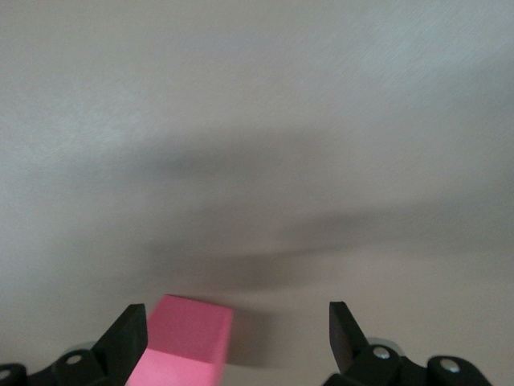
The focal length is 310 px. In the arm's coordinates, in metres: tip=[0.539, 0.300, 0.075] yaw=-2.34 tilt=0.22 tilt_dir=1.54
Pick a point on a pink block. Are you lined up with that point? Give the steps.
Pink block: at (185, 354)
Where the gripper would land: (260, 246)
Error right in the image: about -0.043 m
Error up in the image: about -0.057 m
Image right, in the arm's axes = (cos(yaw), sin(yaw)) = (cos(-2.34), sin(-2.34)) = (-0.696, -0.718)
Image up, in the arm's axes = (-sin(yaw), cos(yaw)) = (0.718, -0.696)
Move = error right * image right + error up * image up = -0.043 * (-0.696, -0.718) + (-0.057) * (0.718, -0.696) = (-0.011, 0.071) m
New position = tip + move = (0.539, 0.300) + (-0.011, 0.071) = (0.528, 0.371) m
Distance to move = sqrt((-0.011)^2 + 0.071^2) = 0.072 m
Lined up (within 0.02 m)? 0.072 >= 0.02, so no
